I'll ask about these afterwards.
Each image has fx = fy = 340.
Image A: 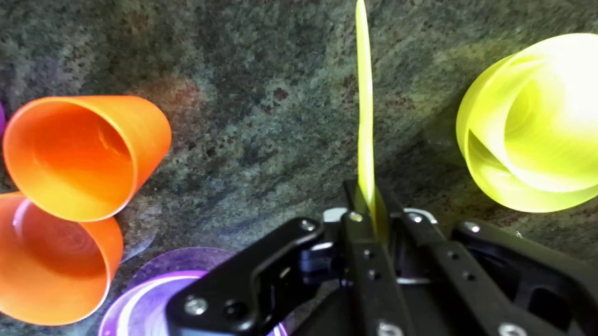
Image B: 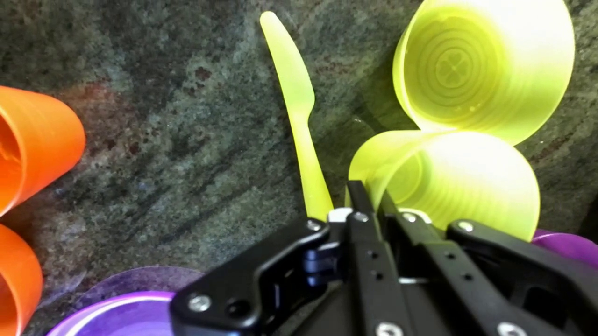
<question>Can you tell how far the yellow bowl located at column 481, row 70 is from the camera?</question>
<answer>267mm</answer>
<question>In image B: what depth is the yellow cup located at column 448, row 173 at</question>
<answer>207mm</answer>
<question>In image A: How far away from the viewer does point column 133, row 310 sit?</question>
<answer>335mm</answer>
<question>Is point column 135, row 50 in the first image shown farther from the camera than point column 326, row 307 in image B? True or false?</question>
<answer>true</answer>
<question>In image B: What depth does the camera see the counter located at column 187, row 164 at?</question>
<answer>263mm</answer>
